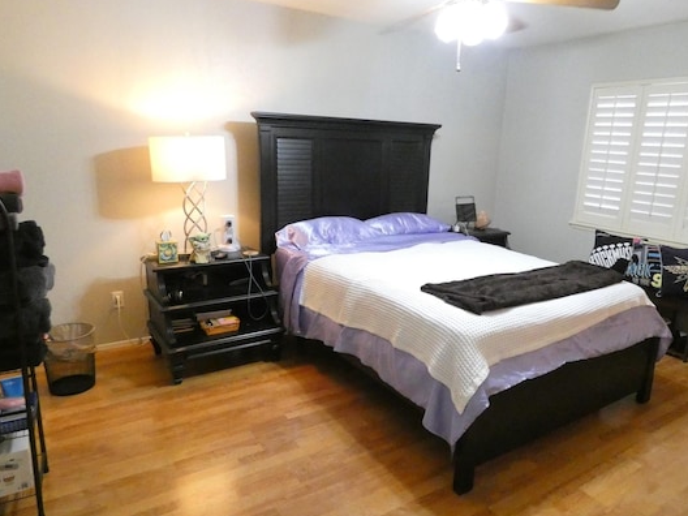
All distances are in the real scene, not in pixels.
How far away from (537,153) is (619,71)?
0.95m

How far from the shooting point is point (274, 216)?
11.5 feet

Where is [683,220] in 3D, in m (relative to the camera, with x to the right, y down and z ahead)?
(2.52, -0.28, 3.36)

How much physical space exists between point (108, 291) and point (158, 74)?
145 centimetres

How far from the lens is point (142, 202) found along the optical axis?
3.21 m

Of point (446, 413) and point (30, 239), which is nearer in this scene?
point (30, 239)

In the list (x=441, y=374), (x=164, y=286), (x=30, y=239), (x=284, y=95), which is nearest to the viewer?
(x=30, y=239)

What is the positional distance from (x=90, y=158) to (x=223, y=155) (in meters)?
0.83

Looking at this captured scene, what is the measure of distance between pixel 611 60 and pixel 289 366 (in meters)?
3.46

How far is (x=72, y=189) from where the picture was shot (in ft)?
9.84

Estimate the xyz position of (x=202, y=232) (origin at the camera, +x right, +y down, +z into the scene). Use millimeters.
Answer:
(-1001, -179, 3415)

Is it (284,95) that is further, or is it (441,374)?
(284,95)

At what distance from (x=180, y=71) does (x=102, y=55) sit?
1.46ft

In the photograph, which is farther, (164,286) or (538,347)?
(164,286)

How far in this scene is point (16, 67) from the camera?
2758 millimetres

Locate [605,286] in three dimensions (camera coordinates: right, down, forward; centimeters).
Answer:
(139, 15, 242)

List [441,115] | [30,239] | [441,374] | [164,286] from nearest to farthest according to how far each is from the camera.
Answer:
[30,239]
[441,374]
[164,286]
[441,115]

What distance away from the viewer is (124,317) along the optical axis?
332 cm

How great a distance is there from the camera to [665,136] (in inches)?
134

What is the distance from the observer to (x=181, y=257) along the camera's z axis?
123 inches

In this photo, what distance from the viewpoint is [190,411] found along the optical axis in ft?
8.42

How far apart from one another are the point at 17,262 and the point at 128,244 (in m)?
1.69

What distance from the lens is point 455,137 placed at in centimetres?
441
